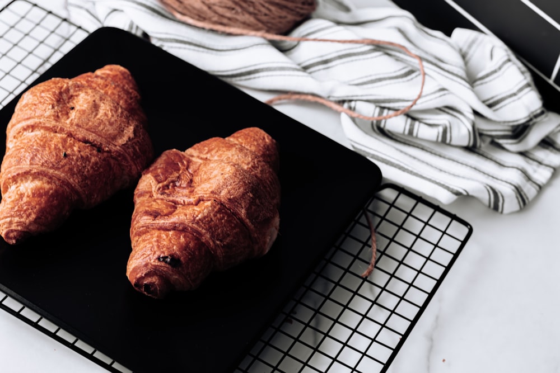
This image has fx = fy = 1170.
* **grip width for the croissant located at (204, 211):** 9.0 centimeters
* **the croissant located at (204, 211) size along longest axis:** 13.0 centimeters
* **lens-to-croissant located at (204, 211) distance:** 73.8 centimeters
